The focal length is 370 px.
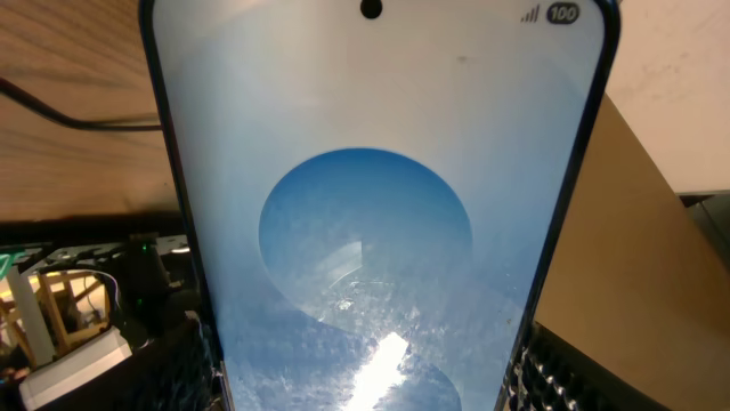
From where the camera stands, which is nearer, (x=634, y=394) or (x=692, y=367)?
(x=634, y=394)

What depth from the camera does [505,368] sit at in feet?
0.289

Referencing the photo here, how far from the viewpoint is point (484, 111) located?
64mm

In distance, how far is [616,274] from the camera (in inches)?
30.84

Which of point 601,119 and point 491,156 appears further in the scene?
point 601,119

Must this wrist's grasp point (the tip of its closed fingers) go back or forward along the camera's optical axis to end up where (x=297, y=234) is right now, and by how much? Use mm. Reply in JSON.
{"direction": "back", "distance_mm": 19}

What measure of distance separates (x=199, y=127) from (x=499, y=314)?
7.3 cm

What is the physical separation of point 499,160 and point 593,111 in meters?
0.018

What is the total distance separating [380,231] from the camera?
75 mm

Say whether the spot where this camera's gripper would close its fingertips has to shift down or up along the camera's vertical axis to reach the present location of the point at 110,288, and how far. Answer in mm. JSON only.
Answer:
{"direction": "down", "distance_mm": 58}

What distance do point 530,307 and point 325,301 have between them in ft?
0.148

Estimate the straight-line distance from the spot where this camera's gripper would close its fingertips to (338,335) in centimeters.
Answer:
1.2

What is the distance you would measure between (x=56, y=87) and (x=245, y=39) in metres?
0.230

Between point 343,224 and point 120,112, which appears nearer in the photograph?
point 343,224

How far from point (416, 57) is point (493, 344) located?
0.211 feet

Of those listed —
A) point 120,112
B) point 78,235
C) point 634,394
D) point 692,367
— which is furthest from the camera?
point 692,367

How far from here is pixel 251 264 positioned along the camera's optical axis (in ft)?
0.260

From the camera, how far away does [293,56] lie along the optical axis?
62mm

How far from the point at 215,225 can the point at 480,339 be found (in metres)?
0.064

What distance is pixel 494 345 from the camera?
0.085 m

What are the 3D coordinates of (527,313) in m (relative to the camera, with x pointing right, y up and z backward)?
(0.035, -0.024, -0.081)

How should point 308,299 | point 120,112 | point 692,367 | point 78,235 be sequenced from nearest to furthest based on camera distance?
point 308,299
point 120,112
point 78,235
point 692,367

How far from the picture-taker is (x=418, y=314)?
0.083 metres

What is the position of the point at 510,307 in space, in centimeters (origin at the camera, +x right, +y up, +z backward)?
(3.1, -2.2, -8.1)

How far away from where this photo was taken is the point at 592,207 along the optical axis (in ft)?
2.632

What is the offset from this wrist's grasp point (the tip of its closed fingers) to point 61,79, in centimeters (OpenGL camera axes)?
(-17.8, 10.7, -11.8)

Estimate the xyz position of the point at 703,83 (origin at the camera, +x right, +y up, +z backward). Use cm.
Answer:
(50.4, 18.4, -55.3)
